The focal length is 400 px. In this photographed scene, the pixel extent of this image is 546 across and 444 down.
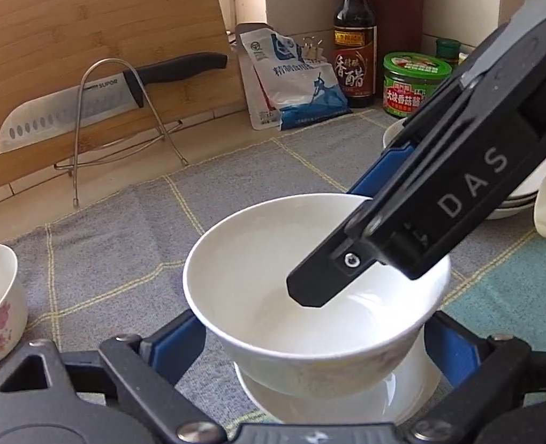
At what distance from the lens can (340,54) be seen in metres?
0.559

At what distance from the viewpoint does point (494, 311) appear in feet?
0.844

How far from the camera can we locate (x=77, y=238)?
0.378m

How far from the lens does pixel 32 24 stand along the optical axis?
36.9 centimetres

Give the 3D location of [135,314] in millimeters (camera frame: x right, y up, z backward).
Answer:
(-109, -71, -295)

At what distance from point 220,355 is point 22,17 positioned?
43.7cm

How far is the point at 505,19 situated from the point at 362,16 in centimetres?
22.7

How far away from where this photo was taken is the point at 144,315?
0.963 ft

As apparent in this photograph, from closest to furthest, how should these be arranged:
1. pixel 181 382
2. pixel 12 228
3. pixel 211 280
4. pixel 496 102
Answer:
pixel 496 102 < pixel 211 280 < pixel 181 382 < pixel 12 228

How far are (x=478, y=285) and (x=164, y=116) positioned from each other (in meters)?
0.390

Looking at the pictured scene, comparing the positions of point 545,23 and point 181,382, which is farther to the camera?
point 181,382

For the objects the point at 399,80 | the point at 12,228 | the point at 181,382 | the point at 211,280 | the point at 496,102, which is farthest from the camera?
the point at 399,80

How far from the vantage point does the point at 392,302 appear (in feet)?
0.552

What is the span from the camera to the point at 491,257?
30.2 cm

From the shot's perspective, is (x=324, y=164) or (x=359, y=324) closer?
(x=359, y=324)

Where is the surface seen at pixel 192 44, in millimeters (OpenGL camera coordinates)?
(-106, 223, -466)

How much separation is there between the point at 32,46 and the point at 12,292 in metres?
0.300

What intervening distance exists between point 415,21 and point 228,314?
609 mm

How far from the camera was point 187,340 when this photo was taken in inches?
5.02

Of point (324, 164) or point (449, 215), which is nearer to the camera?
point (449, 215)

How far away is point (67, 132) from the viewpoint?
40.9 cm

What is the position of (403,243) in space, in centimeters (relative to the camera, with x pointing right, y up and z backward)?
(3.2, -0.5, -9.5)

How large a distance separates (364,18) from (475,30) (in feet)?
0.596
